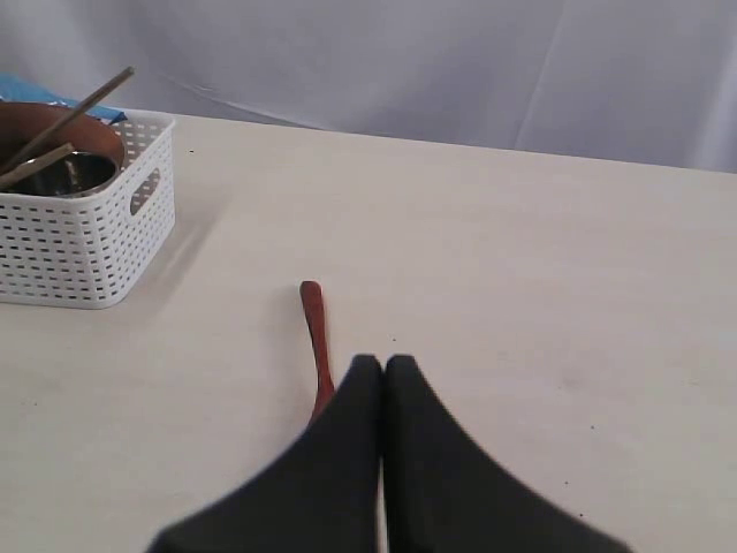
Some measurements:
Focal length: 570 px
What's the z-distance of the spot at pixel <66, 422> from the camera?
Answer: About 32.2 centimeters.
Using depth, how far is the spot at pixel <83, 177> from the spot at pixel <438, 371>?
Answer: Approximately 28.4 centimeters.
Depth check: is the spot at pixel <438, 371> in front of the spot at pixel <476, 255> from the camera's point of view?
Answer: yes
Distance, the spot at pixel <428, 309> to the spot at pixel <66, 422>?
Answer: That's roughly 24.3 centimeters.
